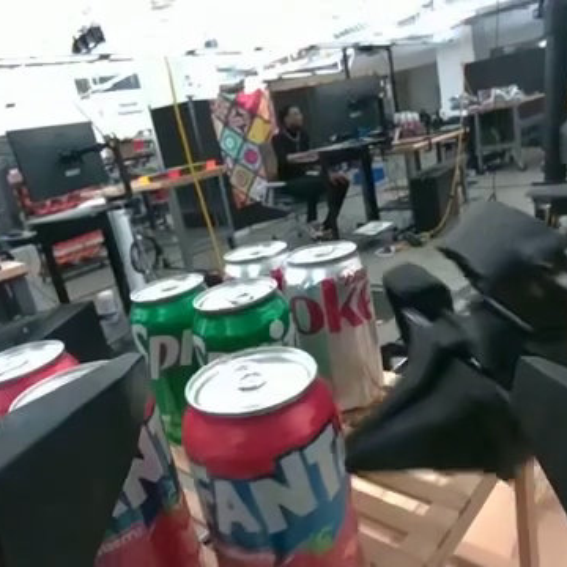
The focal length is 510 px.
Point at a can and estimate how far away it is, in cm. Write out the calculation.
Pixel: (259, 459)
Opposite edges: (194, 476), (343, 451)
Apparent size = √((343 − 194)² + (476 − 451)²) = 151 px
Physical size ≈ 5.4 cm
Distance = focal length × physical size ÷ apparent size = 510 × 5.4 ÷ 151 = 18.2 cm
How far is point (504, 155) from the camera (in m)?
5.407
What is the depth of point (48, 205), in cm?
311.8
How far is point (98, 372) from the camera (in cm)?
9.3
